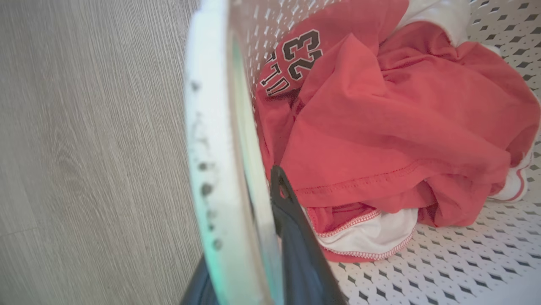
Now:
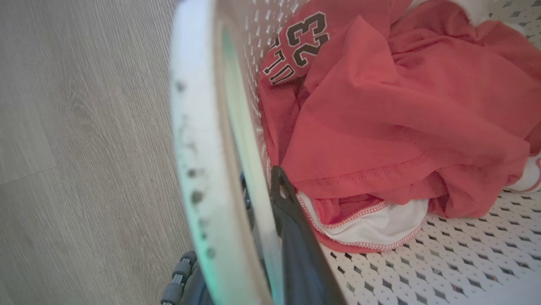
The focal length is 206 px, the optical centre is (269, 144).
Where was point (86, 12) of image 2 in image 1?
[78, 50]
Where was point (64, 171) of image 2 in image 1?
[45, 232]
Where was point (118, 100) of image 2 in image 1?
[112, 156]
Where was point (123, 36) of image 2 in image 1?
[121, 81]
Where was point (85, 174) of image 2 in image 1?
[69, 238]
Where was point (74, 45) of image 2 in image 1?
[62, 88]
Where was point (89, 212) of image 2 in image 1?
[74, 278]
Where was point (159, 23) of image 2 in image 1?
[165, 69]
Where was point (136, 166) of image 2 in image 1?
[129, 231]
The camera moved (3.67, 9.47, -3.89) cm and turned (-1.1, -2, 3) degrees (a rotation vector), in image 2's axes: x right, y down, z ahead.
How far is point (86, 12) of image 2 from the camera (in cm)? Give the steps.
In image 1: (78, 50)
Lens distortion: too large to triangulate
Depth ≈ 32.8 cm
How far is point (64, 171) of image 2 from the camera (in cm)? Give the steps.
In image 1: (45, 232)
Lens distortion: too large to triangulate
Depth ≈ 33.3 cm
